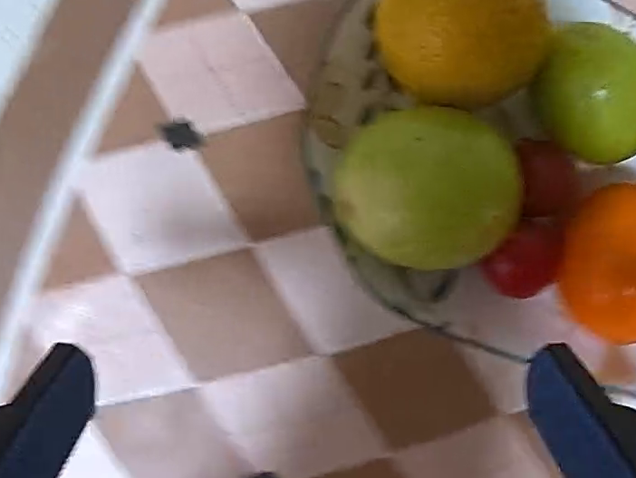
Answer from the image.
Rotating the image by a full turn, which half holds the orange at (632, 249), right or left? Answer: right
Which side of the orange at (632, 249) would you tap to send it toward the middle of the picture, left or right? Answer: right
